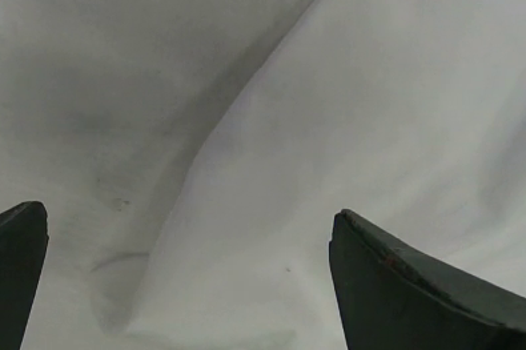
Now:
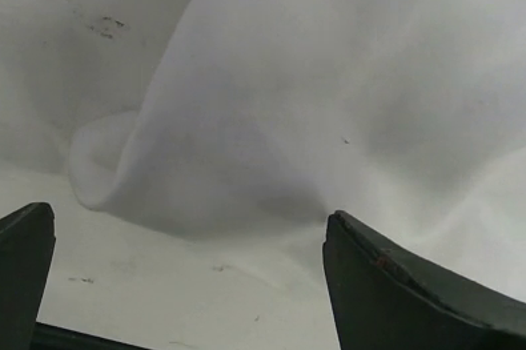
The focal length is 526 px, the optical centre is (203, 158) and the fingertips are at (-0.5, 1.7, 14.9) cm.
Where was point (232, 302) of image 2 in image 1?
out of view
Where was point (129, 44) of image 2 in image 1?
[135, 216]
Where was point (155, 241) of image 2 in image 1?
[151, 347]
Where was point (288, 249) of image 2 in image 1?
[255, 348]
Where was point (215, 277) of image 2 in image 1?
out of view
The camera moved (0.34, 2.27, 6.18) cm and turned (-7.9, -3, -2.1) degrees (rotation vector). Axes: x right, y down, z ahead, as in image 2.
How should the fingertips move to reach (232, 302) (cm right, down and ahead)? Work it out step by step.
In image 1: out of view, so can't triangulate
Depth ≈ 21.2 cm
Right of the camera = (x - centre x) × depth / focal length = (232 - 203) × 21.2 / 526 = 1.2 cm
Down from the camera = (y - centre y) × depth / focal length = (302 - 158) × 21.2 / 526 = 5.8 cm
Offset = (right, down, depth) - fingertips = (1.2, 5.8, 21.2) - (-0.5, 1.7, 14.9) = (1.7, 4.1, 6.3) cm
Between the fingers? no
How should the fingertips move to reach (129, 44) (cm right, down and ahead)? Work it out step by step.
In image 1: (135, 216)
Lens distortion: small
Corrected for the turn = (135, 216) rotated by (7.9, 3, 2.1) degrees = (162, 141)
Disparity in y = 141 - 44 = 97 px
Pixels from centre = 141 - 158 = -17 px
Depth = (focal length × move down - pixels from centre × move ahead) / disparity = (526 × 2.27 - (-17) × 6.18) / 97 = (1194.02 - (-105.06)) / 97 = 1299.08 / 97 = 13.4 cm
Right of the camera = (x - centre x) × depth / focal length = (129 - 203) × 13.4 / 526 = -1.9 cm
Down from the camera = (y - centre y) × depth / focal length = (44 - 158) × 13.4 / 526 = -2.9 cm
Offset = (right, down, depth) - fingertips = (-1.9, -2.9, 13.4) - (-0.5, 1.7, 14.9) = (-1.4, -4.6, -1.5) cm
Between the fingers? no
